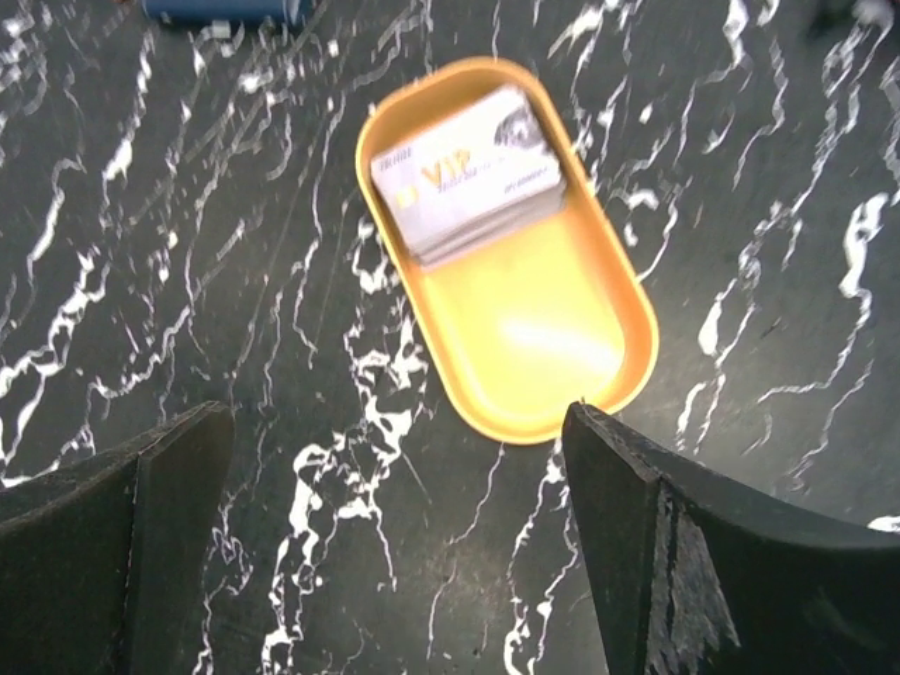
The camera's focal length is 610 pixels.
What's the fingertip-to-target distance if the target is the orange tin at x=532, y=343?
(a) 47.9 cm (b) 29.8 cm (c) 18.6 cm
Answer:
(c) 18.6 cm
